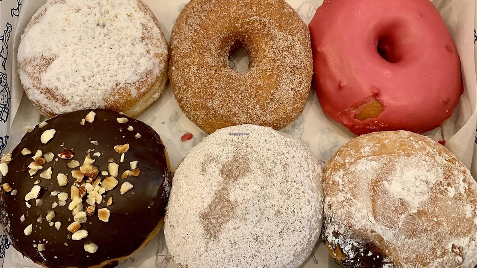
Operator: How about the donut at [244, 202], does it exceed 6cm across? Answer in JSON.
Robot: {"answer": true}
